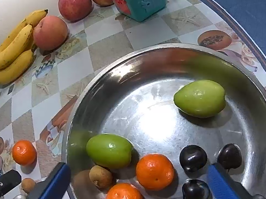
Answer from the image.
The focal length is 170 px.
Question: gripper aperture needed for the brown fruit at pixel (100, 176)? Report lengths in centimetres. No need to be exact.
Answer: Close to 3 cm.

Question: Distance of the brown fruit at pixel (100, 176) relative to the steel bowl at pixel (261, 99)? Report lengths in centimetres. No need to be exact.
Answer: Approximately 19 cm.

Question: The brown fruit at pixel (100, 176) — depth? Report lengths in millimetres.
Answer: I'd say 165 mm.

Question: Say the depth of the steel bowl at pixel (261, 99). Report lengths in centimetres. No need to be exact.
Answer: Roughly 14 cm from the viewpoint.

